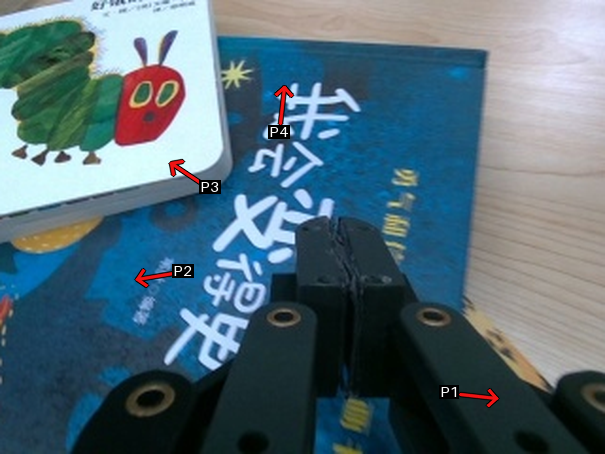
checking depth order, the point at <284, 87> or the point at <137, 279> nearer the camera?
The point at <137, 279>
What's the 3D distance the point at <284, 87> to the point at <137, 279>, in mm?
94mm
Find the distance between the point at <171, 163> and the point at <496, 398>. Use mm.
118mm
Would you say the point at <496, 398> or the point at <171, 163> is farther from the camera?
The point at <171, 163>
